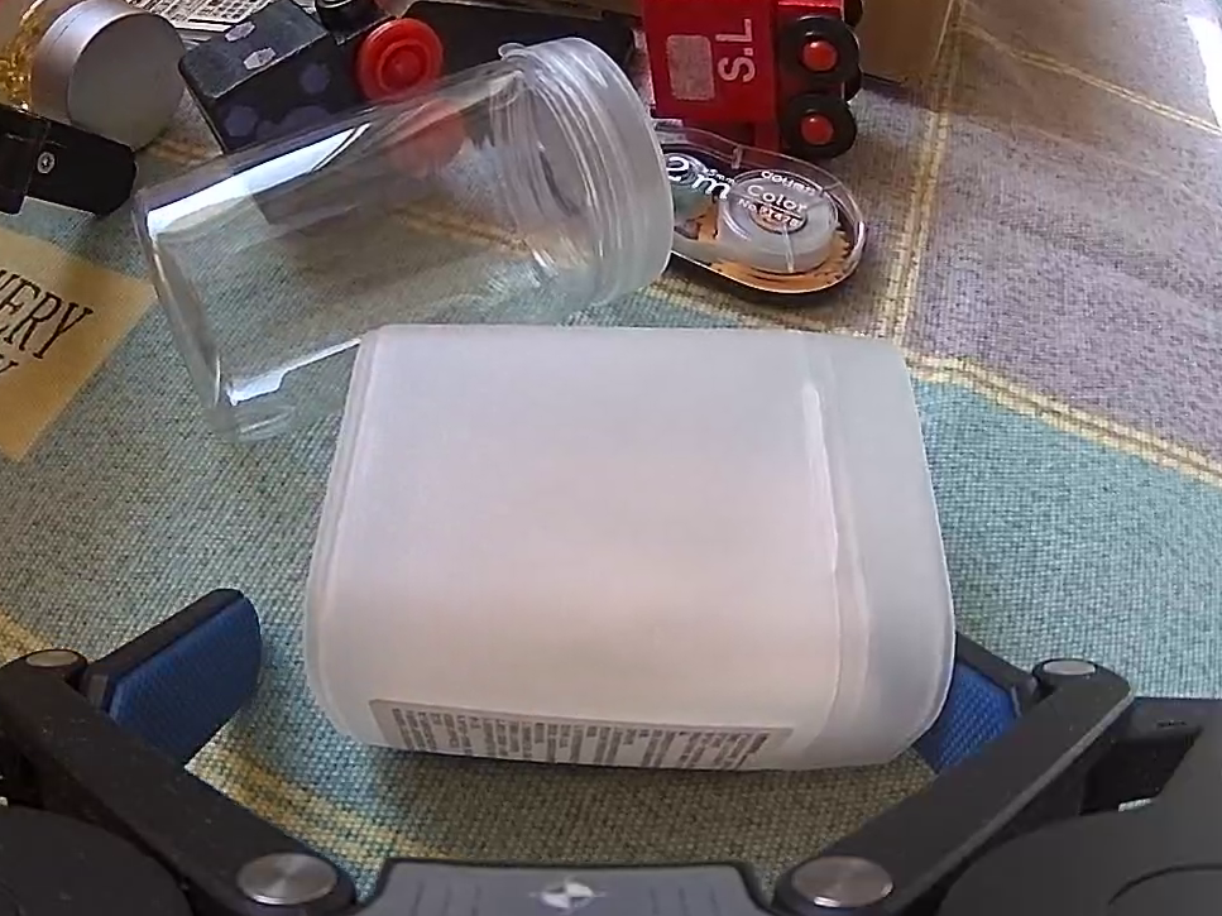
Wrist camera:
How wide do my fingers need to spread to hold the frosted white plastic container at (594, 546)? [mm] -> Around 76 millimetres across.
Can you tell how far the frosted white plastic container at (594, 546) is from the camera? [mm] -> That's 109 millimetres.
